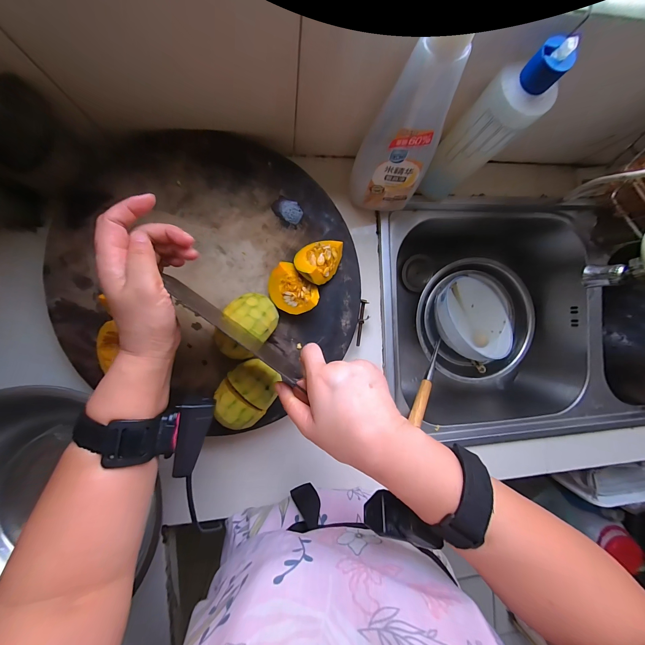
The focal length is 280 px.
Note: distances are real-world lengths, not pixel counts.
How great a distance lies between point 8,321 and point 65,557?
379mm

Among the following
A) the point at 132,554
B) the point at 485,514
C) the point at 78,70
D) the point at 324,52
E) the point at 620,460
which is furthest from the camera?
the point at 620,460

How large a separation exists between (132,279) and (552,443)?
68.5 centimetres

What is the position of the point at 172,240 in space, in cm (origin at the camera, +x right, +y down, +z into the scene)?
(-13.6, -7.5, 25.4)

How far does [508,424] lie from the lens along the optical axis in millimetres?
490

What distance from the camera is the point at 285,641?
0.178m

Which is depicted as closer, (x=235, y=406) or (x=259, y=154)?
(x=235, y=406)

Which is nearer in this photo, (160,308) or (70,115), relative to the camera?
(160,308)

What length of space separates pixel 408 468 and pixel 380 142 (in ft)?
1.122

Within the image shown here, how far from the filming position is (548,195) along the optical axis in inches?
19.60

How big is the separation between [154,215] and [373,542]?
0.446 meters

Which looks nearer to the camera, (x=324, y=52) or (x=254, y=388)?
(x=254, y=388)

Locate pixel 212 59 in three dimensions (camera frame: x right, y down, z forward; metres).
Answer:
(-0.147, -0.351, 0.372)

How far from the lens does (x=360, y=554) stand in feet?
0.875

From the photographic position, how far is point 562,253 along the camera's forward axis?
21.04 inches

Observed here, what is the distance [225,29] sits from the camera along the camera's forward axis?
1.178ft

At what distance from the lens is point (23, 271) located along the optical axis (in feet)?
1.340

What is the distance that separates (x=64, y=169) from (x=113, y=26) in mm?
162

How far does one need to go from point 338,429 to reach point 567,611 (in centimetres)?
18.0

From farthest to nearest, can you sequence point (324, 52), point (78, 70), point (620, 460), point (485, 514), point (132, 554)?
point (620, 460) > point (324, 52) > point (78, 70) > point (132, 554) > point (485, 514)

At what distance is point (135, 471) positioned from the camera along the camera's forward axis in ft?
0.752

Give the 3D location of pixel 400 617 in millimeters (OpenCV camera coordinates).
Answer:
(54, 205, 194)

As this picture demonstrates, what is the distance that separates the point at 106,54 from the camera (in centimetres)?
30.6
